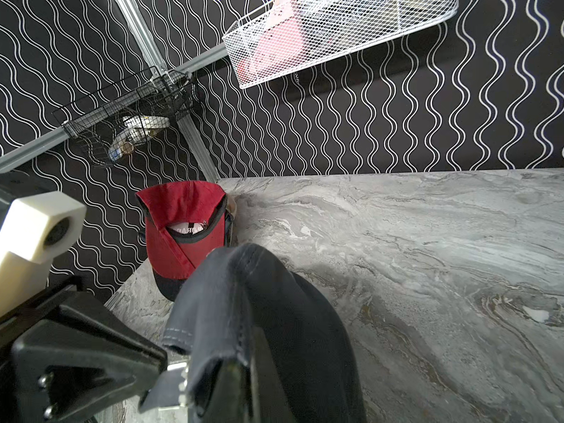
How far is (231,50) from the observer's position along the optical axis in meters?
0.522

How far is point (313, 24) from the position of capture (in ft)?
1.444

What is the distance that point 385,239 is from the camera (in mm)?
504

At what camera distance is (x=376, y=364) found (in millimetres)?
349

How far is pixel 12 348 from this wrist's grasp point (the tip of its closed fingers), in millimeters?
140

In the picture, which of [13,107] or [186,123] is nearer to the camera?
[13,107]

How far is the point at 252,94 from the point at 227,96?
96mm

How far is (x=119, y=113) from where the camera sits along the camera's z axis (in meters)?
0.646

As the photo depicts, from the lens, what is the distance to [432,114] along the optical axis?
0.566m

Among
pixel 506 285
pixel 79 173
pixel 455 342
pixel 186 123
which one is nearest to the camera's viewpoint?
pixel 455 342

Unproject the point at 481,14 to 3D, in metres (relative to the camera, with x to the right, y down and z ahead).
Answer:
(0.346, -0.323, 0.462)

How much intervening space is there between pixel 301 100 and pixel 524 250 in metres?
0.514

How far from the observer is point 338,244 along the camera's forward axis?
52.5 centimetres

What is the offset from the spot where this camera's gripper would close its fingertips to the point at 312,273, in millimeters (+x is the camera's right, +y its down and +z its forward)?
(70, 65, 391)

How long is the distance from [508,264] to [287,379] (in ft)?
1.445

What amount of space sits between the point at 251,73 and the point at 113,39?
48.9 cm

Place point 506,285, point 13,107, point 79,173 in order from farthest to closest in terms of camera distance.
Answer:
point 79,173 > point 13,107 > point 506,285

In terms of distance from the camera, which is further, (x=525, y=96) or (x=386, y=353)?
(x=525, y=96)

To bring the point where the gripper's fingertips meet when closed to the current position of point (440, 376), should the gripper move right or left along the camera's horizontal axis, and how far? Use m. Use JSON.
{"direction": "right", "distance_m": 0.205}

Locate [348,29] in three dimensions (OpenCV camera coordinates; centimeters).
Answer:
(11.3, -29.7, 42.8)

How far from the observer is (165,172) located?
2.675 feet

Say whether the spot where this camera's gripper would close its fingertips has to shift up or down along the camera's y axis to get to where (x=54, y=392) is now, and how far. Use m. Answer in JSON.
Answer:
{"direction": "down", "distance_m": 0.056}

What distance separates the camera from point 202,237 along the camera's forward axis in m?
0.515

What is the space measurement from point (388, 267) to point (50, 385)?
46.3 centimetres

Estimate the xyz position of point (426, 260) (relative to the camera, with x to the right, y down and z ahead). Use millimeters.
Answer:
(244, 78, 446)

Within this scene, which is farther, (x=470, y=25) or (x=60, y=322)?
(x=470, y=25)

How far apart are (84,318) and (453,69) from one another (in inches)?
26.72
